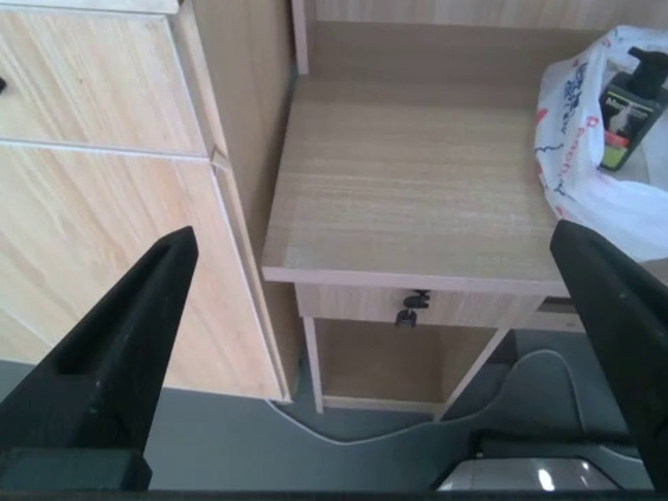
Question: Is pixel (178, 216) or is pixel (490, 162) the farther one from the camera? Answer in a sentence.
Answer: Pixel (490, 162) is farther.

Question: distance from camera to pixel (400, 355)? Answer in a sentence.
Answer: The depth is 1.042 m.

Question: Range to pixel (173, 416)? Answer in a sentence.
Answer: I'd estimate 1.080 m.

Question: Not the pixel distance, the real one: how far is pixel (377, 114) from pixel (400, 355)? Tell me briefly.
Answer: About 0.603 m apart.

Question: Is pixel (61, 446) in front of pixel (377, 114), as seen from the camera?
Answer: yes

